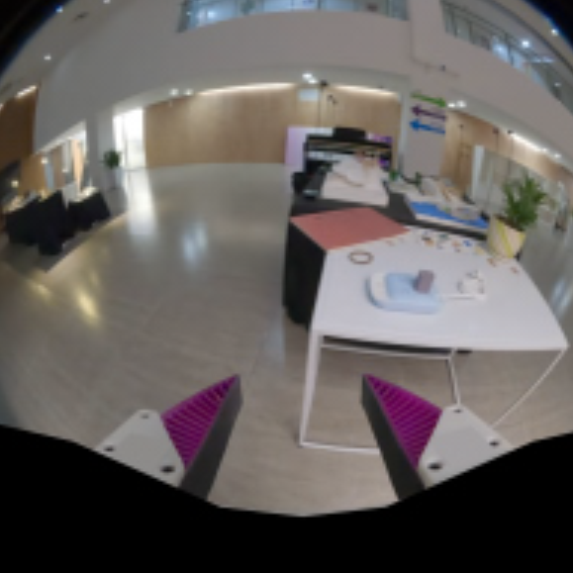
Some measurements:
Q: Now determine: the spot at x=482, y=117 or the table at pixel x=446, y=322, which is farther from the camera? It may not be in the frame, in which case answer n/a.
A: spot at x=482, y=117
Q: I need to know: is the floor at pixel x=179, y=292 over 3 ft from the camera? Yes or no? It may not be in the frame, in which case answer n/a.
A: yes
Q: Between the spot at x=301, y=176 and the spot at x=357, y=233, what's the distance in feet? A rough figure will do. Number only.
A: 11
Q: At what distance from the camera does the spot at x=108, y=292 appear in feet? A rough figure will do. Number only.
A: 6
